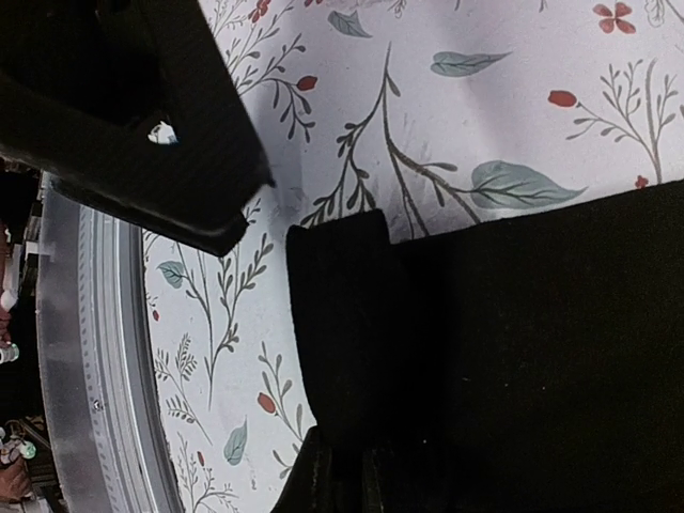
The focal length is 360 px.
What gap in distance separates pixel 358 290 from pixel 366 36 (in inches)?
4.08

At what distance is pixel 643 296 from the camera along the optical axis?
63mm

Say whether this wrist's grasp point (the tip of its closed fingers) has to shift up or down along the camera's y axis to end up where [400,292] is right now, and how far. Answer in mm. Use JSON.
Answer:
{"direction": "up", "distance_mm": 43}

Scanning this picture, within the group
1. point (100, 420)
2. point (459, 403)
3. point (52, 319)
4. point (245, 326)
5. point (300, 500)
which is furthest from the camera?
point (52, 319)

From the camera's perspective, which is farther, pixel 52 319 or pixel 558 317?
pixel 52 319

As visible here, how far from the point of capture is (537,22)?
88 millimetres

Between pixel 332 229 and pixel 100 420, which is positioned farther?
pixel 100 420

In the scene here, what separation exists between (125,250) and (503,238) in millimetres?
263

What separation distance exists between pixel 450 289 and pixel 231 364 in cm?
10.4

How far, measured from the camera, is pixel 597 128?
77mm

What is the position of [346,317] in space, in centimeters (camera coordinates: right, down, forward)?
(0.1, 1.5, 8.2)

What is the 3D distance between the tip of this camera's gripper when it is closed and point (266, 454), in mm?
61

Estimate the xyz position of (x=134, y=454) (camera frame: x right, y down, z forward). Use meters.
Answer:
(-0.159, 0.152, 0.215)

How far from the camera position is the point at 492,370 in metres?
0.084

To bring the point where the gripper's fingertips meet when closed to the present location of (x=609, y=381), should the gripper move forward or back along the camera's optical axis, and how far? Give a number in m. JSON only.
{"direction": "back", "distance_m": 0.028}

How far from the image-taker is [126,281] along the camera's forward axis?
0.242 m

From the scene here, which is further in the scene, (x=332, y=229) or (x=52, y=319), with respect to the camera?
(x=52, y=319)

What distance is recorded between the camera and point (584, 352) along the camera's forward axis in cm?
7.1

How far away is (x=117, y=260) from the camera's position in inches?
9.63

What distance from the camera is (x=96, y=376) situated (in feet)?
0.853

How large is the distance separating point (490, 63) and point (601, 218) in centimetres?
5.9

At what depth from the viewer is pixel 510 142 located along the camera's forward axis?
0.092 metres

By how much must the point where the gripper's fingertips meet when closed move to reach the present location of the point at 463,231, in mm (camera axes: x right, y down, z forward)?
(32, -58, 3)

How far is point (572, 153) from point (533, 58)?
0.033 metres

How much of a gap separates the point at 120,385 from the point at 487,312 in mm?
265

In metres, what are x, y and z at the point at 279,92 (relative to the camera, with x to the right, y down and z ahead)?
(-0.029, -0.072, 0.151)

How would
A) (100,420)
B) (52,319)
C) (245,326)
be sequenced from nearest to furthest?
(245,326) → (100,420) → (52,319)
